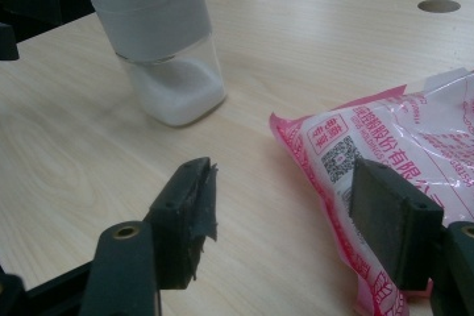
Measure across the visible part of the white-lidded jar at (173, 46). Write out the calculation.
Real span: about 7.8 cm
Edges: (125, 68), (211, 29)
Span in the image = sqrt((211 - 125)^2 + (68 - 29)^2) = 94 px
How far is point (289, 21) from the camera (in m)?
0.409
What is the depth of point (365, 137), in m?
0.151
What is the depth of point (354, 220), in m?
0.096
